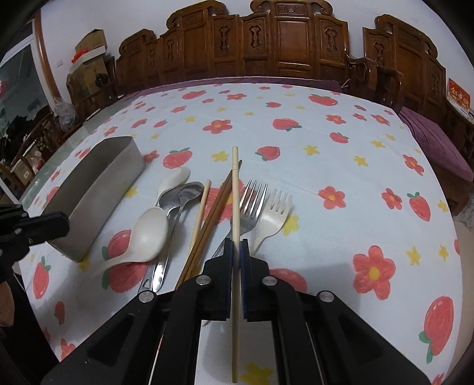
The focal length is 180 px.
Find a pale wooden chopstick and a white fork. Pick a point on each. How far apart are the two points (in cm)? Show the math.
Pale wooden chopstick: at (236, 214), depth ≈ 14.0 cm
White fork: at (277, 207), depth ≈ 18.8 cm
Difference across the image ≈ 4.3 cm
Depth difference = 18.8 - 14.0 = 4.8 cm
Straight-line distance = √(difference across the image² + depth difference²) = √(4.3² + 4.8²) = 6.4 cm
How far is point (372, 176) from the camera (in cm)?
20.4
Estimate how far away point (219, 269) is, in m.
0.09
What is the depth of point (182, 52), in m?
1.03
